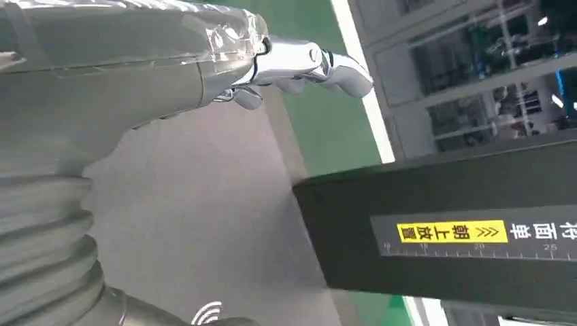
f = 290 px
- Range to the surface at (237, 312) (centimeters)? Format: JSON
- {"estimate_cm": 29}
